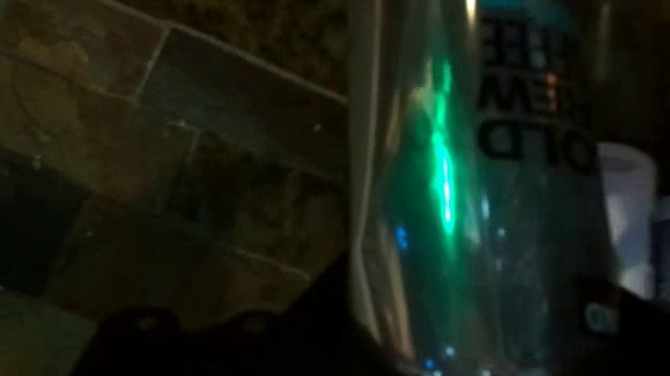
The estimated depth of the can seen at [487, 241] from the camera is 121 mm.
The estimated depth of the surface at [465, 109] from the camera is 129 mm.
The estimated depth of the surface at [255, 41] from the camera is 325 mm.
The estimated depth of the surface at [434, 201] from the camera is 125 mm.
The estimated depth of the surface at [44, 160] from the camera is 279 mm.
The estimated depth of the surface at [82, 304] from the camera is 261 mm.
